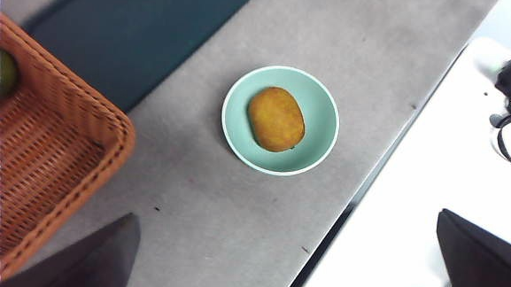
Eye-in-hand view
The left-right offset of the golden fruit seen at <275, 119> with respect to the end effector is 1.6 cm left.
The axial distance from the jaws to the golden fruit seen at <275, 119> is 29.8 cm.
